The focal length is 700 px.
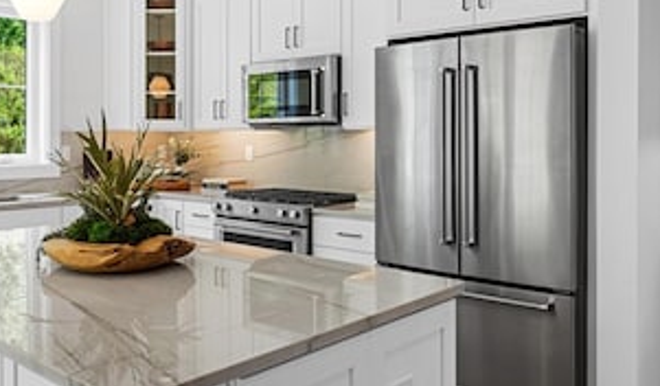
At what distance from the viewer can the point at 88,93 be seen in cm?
489

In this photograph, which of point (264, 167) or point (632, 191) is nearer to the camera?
point (632, 191)

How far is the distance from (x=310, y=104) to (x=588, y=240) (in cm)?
170

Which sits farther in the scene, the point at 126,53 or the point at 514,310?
the point at 126,53

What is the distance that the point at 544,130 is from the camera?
3.01m

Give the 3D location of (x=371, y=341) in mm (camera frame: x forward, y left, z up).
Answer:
(1756, -88, -352)

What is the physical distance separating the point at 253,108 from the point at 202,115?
0.54m

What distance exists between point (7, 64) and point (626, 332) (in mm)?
3897

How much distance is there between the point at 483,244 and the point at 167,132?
2876 millimetres

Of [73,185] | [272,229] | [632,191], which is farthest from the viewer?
[73,185]

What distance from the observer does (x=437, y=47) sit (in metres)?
3.25

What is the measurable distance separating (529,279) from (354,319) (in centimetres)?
166

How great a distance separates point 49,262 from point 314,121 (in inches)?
89.1

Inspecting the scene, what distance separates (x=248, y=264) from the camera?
2.19 m

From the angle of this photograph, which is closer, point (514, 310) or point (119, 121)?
point (514, 310)

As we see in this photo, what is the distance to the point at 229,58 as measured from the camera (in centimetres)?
465

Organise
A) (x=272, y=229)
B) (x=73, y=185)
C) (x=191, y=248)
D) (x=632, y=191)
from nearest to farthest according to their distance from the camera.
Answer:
(x=191, y=248) < (x=632, y=191) < (x=272, y=229) < (x=73, y=185)

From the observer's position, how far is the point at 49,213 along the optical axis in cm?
416

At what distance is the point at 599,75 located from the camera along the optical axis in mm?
2941

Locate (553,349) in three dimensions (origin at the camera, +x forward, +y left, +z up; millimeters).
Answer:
(3083, -858, -617)

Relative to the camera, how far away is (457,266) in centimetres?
325

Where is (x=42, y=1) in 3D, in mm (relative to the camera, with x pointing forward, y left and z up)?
(2222, 978, 658)

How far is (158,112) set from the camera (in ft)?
15.8
